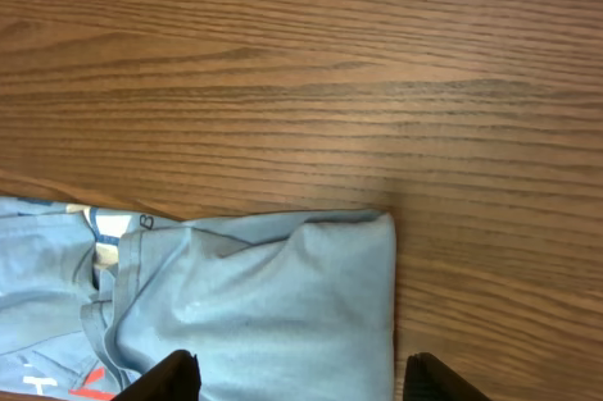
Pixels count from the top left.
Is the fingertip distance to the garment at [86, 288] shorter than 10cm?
no

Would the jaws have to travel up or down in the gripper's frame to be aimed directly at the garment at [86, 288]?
down

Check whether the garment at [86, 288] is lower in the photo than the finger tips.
no

